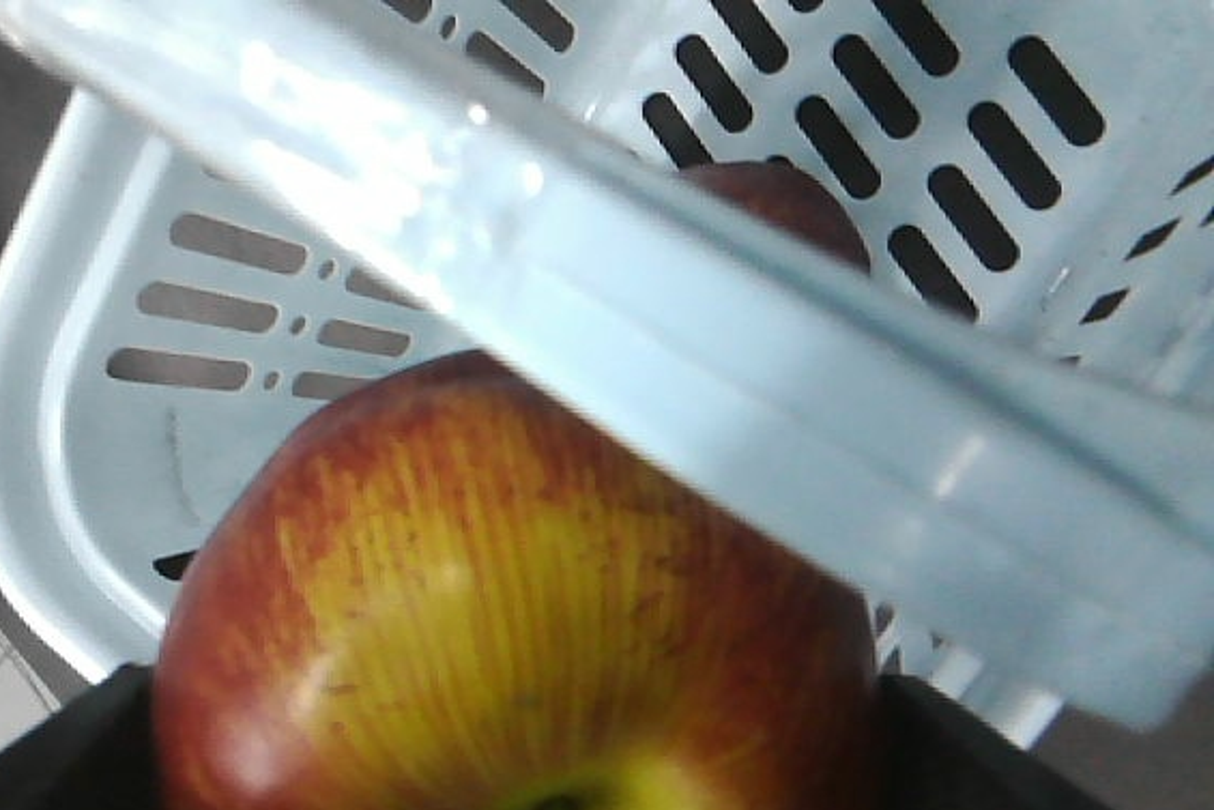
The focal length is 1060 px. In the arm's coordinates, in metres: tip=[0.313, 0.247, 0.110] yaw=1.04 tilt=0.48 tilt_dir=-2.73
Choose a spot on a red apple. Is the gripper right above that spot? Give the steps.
Red apple: pixel (518, 731)
Where the gripper would land: (533, 758)
Gap right in the image ≈ 0.010 m
Gap up in the image ≈ 0.011 m
Image right, in the arm's axes = (cos(yaw), sin(yaw)) = (cos(1.04), sin(1.04)) = (0.506, 0.862)
Image up, in the arm's axes = (-sin(yaw), cos(yaw)) = (-0.862, 0.506)
Move = gap right × image right + gap up × image up = 0.010 × (0.506, 0.862) + 0.011 × (-0.862, 0.506) = (-0.004, 0.014) m
Target = tip + move = (0.313, 0.247) + (-0.004, 0.014) = (0.309, 0.261) m
Distance to move = √((-0.004)² + 0.014²) = 0.015 m
Lined up (within 0.02 m)? 0.015 < 0.02, so yes
